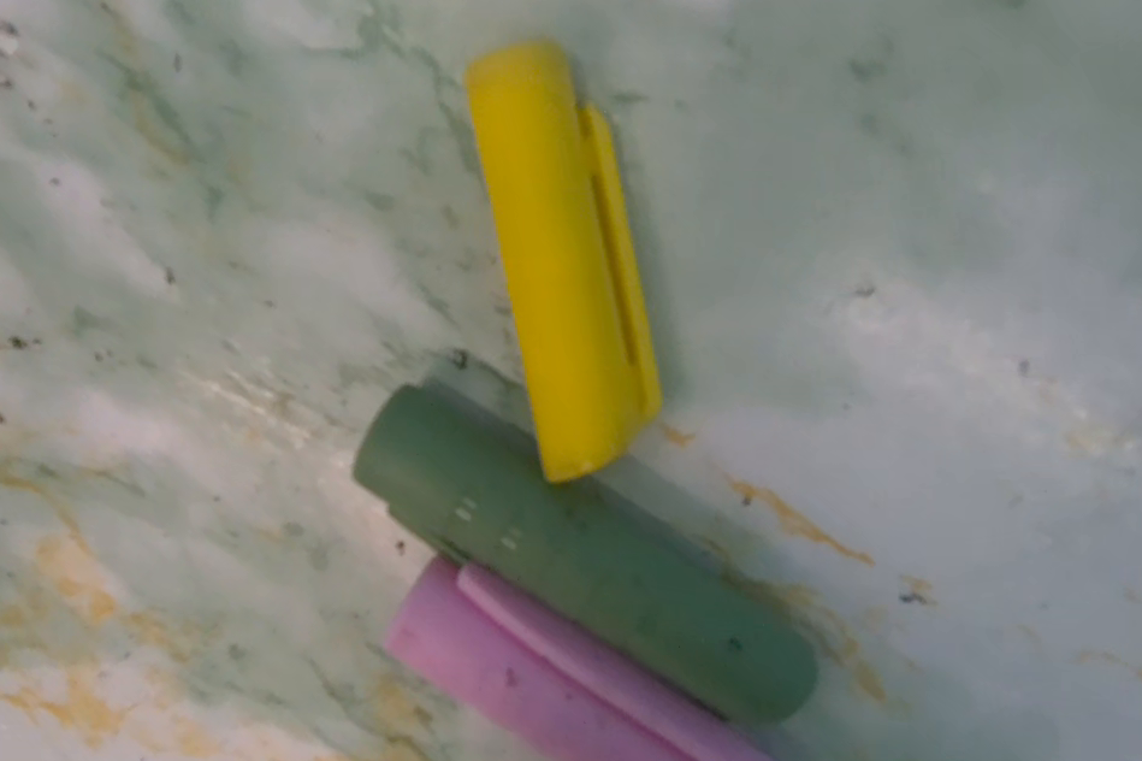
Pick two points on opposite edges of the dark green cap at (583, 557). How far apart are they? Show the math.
Real size ≈ 5.8 cm
Edges: (373, 419), (805, 704)
Apparent size = √((805 − 373)² + (704 − 419)²) = 518 px
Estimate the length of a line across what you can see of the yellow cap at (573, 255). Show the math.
Real size ≈ 1.4 cm
Edges: (503, 270), (634, 243)
Apparent size = √((634 − 503)² + (270 − 243)²) = 134 px
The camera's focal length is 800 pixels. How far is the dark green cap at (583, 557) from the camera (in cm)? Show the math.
Depth = focal length × real size / apparent size = 800 × 5.8 / 518 = 9.0 cm
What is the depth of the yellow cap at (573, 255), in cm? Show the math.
Depth = focal length × real size / apparent size = 800 × 1.4 / 134 = 8.4 cm
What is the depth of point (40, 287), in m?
0.107
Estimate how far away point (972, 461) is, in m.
0.091
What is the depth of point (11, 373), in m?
0.112
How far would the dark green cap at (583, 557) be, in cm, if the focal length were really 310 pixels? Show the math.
Depth = focal length × real size / apparent size = 310 × 5.8 / 518 = 3.5 cm
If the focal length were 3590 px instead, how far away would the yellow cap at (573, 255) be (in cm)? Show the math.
Depth = focal length × real size / apparent size = 3590 × 1.4 / 134 = 37.5 cm
